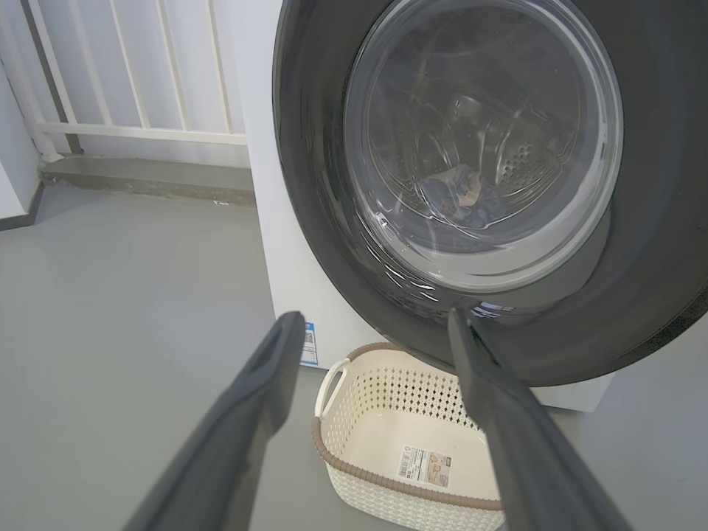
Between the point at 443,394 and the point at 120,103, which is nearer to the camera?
the point at 443,394

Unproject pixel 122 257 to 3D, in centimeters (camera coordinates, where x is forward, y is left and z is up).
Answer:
(107.8, 66.3, 2.5)

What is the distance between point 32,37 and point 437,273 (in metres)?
1.793

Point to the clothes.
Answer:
(462,193)

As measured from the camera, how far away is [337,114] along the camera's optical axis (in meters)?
0.418

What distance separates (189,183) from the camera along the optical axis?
1.354 meters

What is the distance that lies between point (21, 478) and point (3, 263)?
2.615 feet

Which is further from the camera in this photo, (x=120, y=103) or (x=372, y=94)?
(x=120, y=103)

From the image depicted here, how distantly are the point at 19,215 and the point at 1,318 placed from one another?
62.0 cm

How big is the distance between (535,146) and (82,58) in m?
1.669

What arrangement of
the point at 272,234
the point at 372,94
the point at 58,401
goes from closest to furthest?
the point at 372,94 < the point at 272,234 < the point at 58,401

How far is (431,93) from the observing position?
0.409m

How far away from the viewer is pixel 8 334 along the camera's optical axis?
2.642ft

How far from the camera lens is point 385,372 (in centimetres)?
58.1

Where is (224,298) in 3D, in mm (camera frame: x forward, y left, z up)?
(898, 311, -79)

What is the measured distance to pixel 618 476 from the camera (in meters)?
0.487

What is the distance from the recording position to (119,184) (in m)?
1.469

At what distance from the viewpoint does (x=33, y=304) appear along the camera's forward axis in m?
0.893
